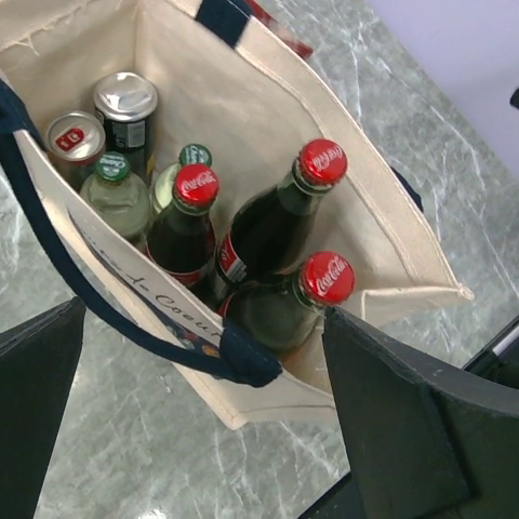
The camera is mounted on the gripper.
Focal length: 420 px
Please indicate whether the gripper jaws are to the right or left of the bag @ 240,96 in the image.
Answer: Left.
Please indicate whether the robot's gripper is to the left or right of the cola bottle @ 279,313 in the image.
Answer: Left.
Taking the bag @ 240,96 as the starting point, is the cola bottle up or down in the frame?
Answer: Down.
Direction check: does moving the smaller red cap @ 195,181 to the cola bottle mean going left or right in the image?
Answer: Right.
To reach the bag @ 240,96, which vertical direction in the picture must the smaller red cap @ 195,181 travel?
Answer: Up.
